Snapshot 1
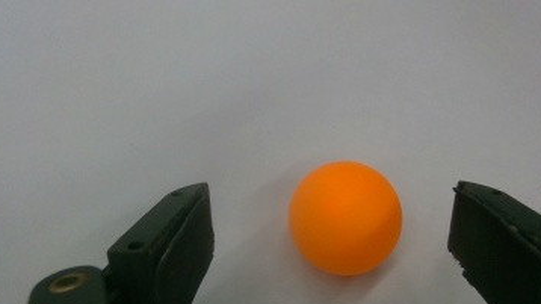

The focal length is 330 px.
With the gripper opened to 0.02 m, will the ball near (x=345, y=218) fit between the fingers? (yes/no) No
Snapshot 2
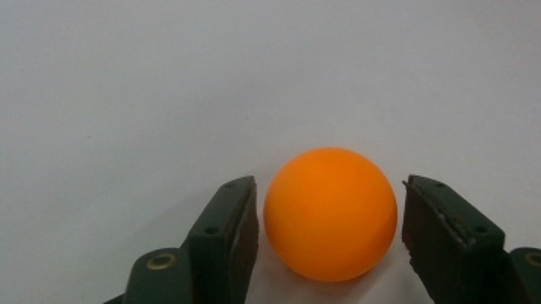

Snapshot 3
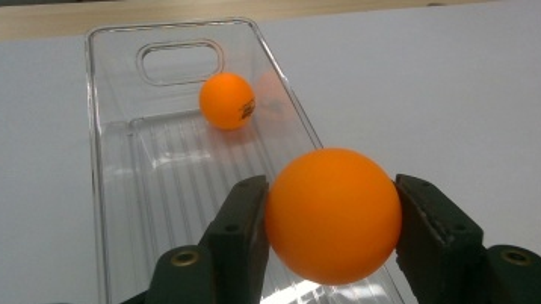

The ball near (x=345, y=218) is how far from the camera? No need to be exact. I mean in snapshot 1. I'd estimate 0.10 m.
